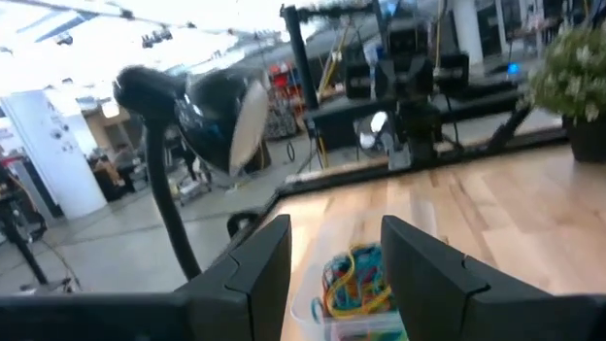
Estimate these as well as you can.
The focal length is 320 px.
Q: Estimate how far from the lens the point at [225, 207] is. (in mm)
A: About 3551 mm
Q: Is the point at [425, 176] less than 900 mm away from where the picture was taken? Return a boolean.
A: True
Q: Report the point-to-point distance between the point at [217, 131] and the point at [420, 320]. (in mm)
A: About 267 mm
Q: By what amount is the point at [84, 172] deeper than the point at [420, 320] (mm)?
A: About 4371 mm
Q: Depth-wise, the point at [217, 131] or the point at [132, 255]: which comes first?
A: The point at [217, 131]
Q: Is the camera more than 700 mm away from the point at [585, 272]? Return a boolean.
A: False
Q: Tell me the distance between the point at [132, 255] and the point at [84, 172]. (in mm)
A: About 2170 mm
